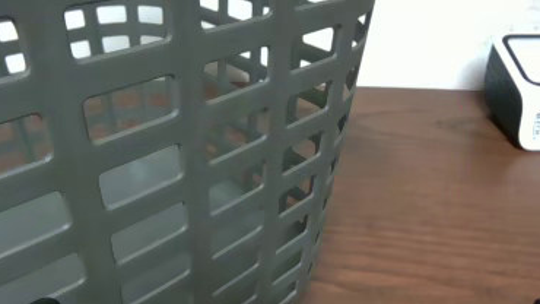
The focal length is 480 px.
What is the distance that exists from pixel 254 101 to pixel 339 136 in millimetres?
67

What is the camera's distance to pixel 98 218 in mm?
136

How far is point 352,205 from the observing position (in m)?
0.397

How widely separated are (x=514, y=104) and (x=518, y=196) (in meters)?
0.106

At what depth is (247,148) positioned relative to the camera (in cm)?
16.8

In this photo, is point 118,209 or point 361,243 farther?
point 361,243

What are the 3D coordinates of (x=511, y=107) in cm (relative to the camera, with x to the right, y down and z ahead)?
(24.5, -4.5, 47.0)

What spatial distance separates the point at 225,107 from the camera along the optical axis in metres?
0.151

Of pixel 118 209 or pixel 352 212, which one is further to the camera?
pixel 352 212

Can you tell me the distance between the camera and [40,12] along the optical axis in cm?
10.1

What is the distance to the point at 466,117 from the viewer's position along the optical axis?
21.04 inches

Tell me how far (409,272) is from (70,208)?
262 mm

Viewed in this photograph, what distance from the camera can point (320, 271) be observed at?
333mm

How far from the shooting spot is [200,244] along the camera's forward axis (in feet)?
0.578

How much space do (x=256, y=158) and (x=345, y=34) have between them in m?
0.058

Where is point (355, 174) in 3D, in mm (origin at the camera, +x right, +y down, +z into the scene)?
(79, 21, 436)

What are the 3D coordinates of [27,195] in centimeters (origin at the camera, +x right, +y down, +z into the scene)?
(-5.9, 1.1, 11.8)

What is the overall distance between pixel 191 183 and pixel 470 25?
505 millimetres

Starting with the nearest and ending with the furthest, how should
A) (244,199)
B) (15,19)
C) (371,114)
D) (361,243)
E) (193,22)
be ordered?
(15,19)
(193,22)
(244,199)
(361,243)
(371,114)

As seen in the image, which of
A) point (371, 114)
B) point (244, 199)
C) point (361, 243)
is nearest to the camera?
point (244, 199)

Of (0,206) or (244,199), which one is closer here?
(0,206)

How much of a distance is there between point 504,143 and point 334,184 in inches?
7.81

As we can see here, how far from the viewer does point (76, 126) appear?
0.118 meters
